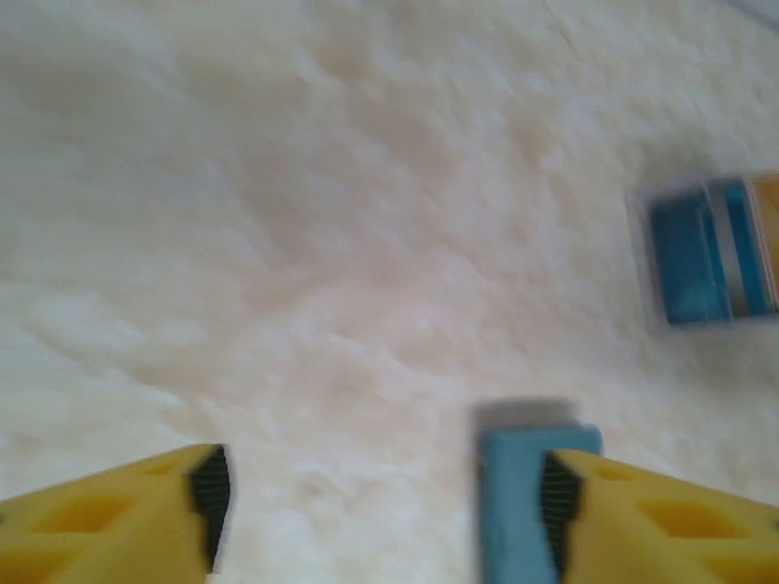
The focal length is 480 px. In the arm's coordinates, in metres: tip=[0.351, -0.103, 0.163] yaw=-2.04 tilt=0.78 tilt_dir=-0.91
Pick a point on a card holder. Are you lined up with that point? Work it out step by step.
Card holder: at (521, 501)
Going straight down, the gripper lands at: (263, 434)
Gap right in the image ≈ 0.131 m
Gap up in the image ≈ -0.035 m
Image right, in the arm's axes = (cos(yaw), sin(yaw)) = (cos(-2.04), sin(-2.04)) = (-0.452, -0.892)
Image up, in the arm's axes = (-sin(yaw), cos(yaw)) = (0.892, -0.452)
Move = gap right × image right + gap up × image up = 0.131 × (-0.452, -0.892) + (-0.035) × (0.892, -0.452) = (-0.090, -0.101) m
Goal = tip + move = (0.351, -0.103) + (-0.090, -0.101) = (0.261, -0.204) m
Length of the move = √((-0.090)² + (-0.101)²) = 0.135 m
Lined up (within 0.02 m)? 0.135 ≥ 0.02, so no
